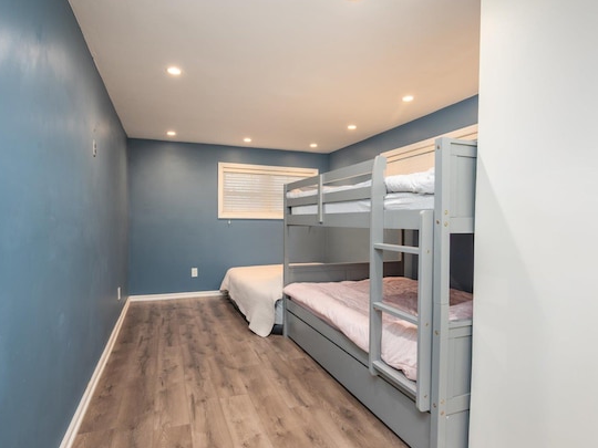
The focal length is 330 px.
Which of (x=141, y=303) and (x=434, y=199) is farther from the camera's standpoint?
(x=141, y=303)

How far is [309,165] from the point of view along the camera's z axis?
5412mm

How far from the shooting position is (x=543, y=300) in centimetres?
124

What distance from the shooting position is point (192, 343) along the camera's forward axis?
9.74 ft

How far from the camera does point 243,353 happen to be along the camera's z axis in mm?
2777

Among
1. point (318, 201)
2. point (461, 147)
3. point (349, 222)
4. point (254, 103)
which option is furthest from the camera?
point (254, 103)

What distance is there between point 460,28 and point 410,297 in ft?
6.12

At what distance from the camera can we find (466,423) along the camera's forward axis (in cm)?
156

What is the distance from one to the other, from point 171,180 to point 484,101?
4.10 m

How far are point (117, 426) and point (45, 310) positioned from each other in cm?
88

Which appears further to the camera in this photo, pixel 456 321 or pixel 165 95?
pixel 165 95

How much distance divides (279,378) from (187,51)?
234 cm

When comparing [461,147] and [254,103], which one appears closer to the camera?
[461,147]

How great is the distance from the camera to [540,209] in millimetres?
1241

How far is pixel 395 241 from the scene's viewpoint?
3.83 meters

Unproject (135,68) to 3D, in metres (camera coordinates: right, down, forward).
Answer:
(-1.21, -1.15, 2.36)

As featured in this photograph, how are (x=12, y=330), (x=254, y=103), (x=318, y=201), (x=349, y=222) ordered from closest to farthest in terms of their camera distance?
(x=12, y=330)
(x=349, y=222)
(x=318, y=201)
(x=254, y=103)

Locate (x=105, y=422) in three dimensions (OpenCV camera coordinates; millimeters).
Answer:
(-1086, 1111, 1785)

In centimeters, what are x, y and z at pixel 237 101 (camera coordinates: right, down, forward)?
(-58, -115, 304)

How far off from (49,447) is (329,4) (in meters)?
2.44

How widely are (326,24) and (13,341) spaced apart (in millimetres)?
2053

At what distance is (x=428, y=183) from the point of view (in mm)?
1567

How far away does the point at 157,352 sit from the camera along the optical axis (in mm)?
2763
